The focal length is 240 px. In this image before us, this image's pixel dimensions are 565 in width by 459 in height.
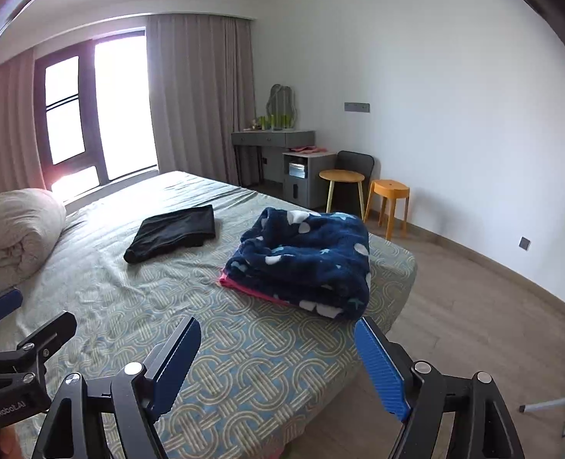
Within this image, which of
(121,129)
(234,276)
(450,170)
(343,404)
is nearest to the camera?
(234,276)

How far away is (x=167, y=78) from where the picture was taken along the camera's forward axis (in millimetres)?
1705

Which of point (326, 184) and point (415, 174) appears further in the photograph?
point (326, 184)

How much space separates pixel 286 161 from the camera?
210.6 centimetres

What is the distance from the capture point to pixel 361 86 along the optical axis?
1.643m

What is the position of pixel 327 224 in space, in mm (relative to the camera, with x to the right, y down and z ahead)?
(88, -10, 460)

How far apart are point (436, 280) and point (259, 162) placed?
2.290 m

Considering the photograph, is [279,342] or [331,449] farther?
[331,449]

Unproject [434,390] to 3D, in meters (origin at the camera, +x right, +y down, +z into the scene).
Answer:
(0.055, 0.055, 0.057)

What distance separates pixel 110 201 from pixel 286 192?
1576 mm

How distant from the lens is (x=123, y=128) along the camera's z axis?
178.7 cm

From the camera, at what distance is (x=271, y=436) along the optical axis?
20.1cm

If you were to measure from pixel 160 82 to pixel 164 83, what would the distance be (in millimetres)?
40

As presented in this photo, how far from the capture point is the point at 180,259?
0.558 meters

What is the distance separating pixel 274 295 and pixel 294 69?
234.1 cm

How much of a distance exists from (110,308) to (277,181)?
2.485m

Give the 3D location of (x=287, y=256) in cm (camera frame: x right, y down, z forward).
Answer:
(0.7, 4.2, 36.6)

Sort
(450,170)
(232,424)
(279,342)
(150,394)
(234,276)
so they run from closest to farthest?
(150,394) → (232,424) → (279,342) → (234,276) → (450,170)

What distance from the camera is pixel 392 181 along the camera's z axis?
1683 mm

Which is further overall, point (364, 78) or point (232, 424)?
point (364, 78)

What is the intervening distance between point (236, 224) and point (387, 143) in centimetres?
154.7

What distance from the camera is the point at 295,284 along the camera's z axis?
1.214ft

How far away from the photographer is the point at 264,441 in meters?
0.194
